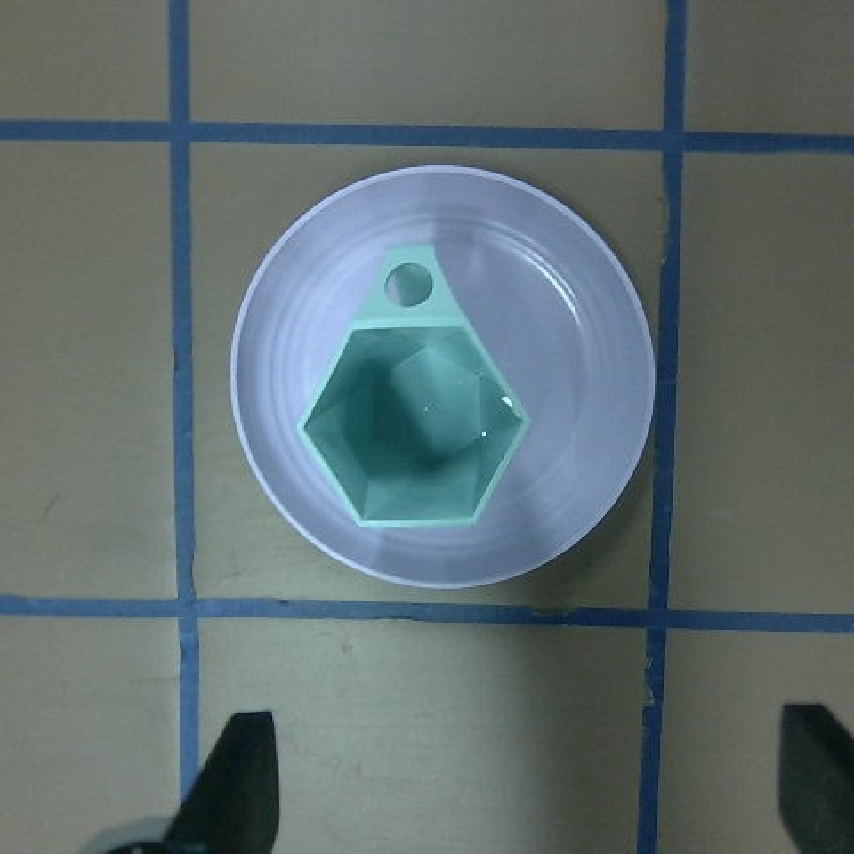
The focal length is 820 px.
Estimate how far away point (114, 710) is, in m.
0.436
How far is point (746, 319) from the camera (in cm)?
41.2
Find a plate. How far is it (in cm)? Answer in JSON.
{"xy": [543, 289], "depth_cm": 40.7}
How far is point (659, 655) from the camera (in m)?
0.429
